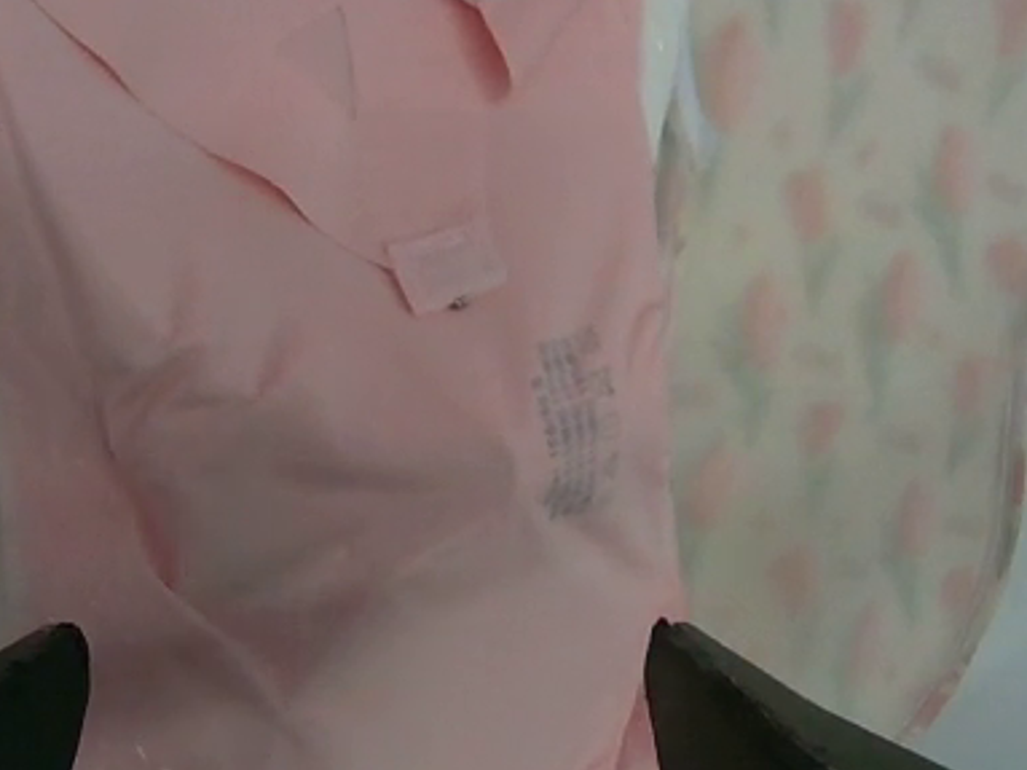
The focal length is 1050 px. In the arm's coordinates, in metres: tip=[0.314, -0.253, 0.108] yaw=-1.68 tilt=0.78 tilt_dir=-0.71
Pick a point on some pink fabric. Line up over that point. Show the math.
Pink fabric: pixel (333, 473)
Going straight down, the gripper lands at: (260, 547)
Gap right in the image: about 0.013 m
Gap up in the image: about 0.012 m
Image right, in the arm's axes = (cos(yaw), sin(yaw)) = (cos(-1.68), sin(-1.68)) = (-0.109, -0.994)
Image up, in the arm's axes = (-sin(yaw), cos(yaw)) = (0.994, -0.109)
Move = gap right * image right + gap up * image up = 0.013 * (-0.109, -0.994) + 0.012 * (0.994, -0.109) = (0.011, -0.014) m
New position = tip + move = (0.314, -0.253) + (0.011, -0.014) = (0.325, -0.267) m
Distance to move = sqrt(0.011^2 + (-0.014)^2) = 0.018 m
Lined up to begin with (within 0.02 m)? 0.018 < 0.02, so yes
